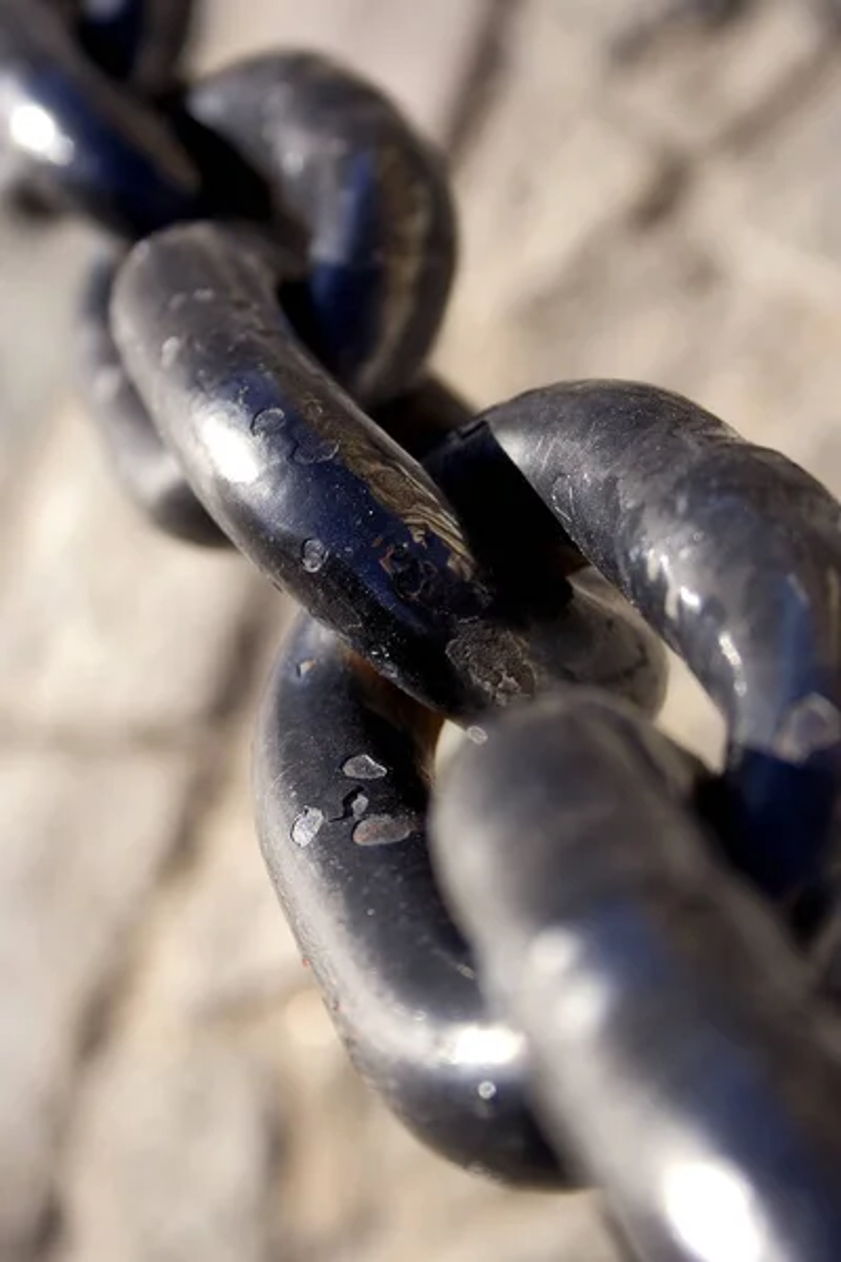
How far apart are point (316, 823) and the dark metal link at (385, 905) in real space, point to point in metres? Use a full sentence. Taking depth into account, point (316, 823) and the dark metal link at (385, 905) are 0.013 m apart.
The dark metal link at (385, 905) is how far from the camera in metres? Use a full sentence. The dark metal link at (385, 905) appears at a camera distance of 0.198 m.
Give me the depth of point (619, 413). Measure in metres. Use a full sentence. Point (619, 413) appears at a camera distance of 0.208 m.
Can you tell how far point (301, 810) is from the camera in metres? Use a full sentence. The image puts point (301, 810) at a depth of 0.211 m.
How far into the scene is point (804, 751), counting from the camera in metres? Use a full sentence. The estimated depth of point (804, 751) from the camera is 0.174 m.
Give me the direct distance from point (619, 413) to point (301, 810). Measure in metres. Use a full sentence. Going straight from point (619, 413) to point (301, 810) covers 0.042 m.
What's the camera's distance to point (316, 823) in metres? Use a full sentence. In this image, the depth of point (316, 823) is roughly 0.208 m.
